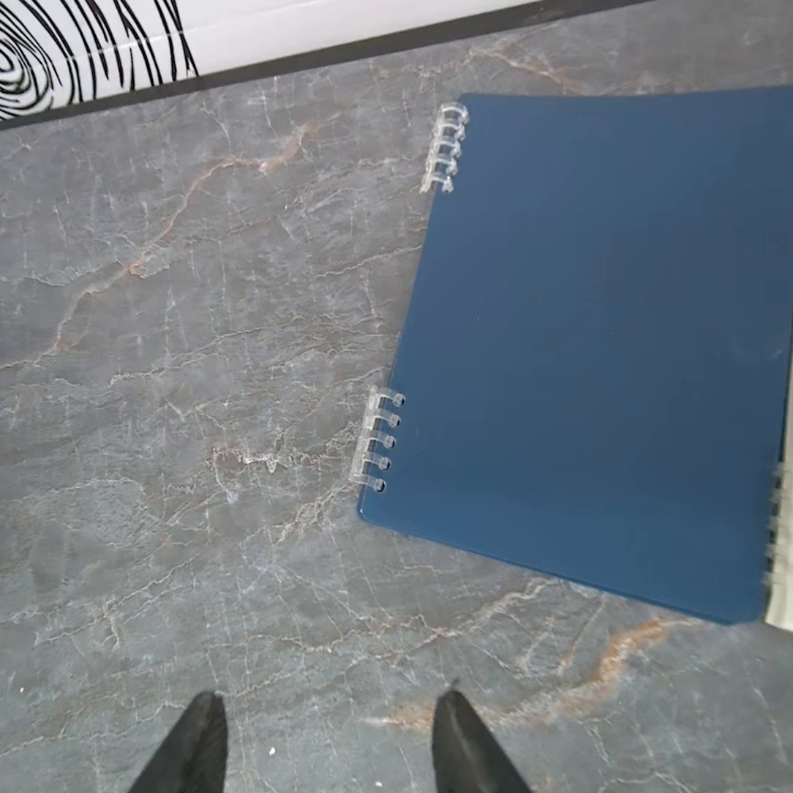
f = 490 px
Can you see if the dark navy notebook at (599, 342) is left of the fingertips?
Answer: No.
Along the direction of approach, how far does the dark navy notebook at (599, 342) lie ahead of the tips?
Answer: 5.7in.
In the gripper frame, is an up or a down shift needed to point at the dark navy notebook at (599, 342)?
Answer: Up.
